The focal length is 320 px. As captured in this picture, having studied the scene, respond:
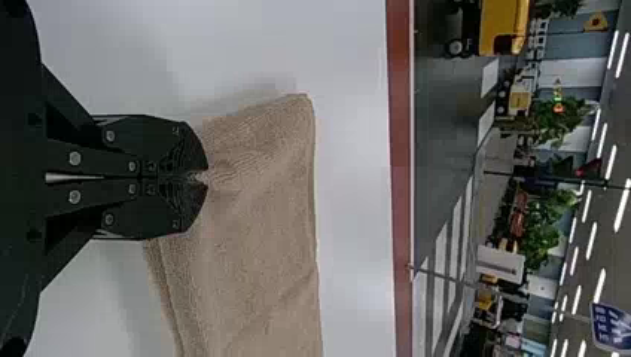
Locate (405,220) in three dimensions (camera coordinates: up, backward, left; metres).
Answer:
(-0.450, -3.313, -0.924)

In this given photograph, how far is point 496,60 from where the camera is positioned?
6.839 meters

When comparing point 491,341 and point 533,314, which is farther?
point 533,314

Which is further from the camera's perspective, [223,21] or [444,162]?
[444,162]

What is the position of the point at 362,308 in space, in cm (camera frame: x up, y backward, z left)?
(-22.1, -53.8, -7.8)

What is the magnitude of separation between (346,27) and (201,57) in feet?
0.700

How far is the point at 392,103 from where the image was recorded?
2.657m

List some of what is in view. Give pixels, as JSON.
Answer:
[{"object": "towel", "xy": [249, 222]}]

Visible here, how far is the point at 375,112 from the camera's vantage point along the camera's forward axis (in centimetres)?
47.9

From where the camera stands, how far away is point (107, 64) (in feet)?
0.604

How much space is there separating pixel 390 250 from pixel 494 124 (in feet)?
27.105

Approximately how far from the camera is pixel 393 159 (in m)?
2.847

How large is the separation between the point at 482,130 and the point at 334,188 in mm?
7053

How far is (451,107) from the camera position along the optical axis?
4.259 meters

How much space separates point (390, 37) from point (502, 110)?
656.8 centimetres

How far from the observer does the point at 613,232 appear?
6.985 metres

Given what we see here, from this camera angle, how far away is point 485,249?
22.867 ft
